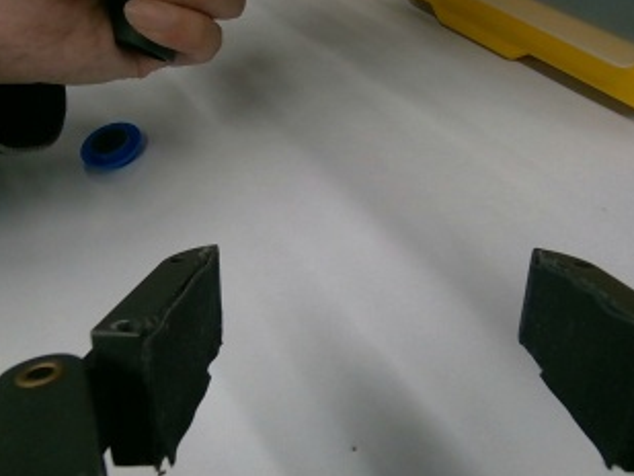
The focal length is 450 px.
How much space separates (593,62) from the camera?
194mm

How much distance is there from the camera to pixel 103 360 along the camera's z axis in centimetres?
6.4

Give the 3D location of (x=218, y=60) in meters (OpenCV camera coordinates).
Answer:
(-0.056, -0.102, 0.257)

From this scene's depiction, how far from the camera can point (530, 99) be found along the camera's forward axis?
0.21m

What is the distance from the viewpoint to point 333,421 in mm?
144

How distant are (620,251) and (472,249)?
0.05 metres

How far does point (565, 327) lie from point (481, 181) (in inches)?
4.49

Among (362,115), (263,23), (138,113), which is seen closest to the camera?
(362,115)

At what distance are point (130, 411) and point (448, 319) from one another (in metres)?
0.12

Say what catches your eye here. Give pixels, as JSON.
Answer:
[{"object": "small blue ring", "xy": [113, 148]}]

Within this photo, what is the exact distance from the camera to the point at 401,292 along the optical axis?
16.5cm

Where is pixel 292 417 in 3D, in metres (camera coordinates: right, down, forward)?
(-0.008, 0.059, 0.146)

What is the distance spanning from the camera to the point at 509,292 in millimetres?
160

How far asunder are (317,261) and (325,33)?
0.497 ft

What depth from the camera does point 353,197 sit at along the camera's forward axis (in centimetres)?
19.1

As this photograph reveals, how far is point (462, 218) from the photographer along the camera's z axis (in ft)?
0.59

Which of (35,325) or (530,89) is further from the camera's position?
(530,89)

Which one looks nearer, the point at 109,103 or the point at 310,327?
the point at 310,327
